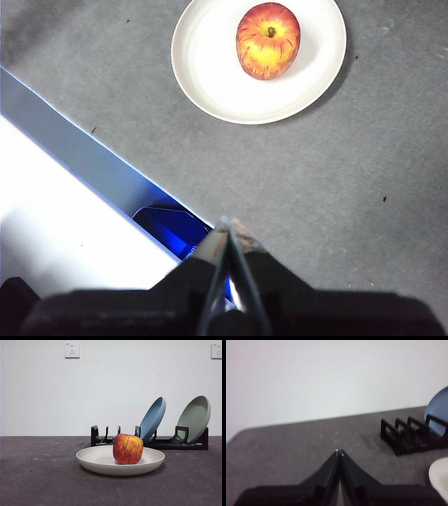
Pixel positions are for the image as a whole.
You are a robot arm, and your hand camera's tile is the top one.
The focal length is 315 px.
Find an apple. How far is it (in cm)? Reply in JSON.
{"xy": [269, 40], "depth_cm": 31.7}
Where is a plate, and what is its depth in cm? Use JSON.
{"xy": [210, 70], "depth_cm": 39.1}
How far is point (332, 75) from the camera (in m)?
0.343
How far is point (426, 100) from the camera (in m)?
0.343
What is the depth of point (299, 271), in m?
0.326
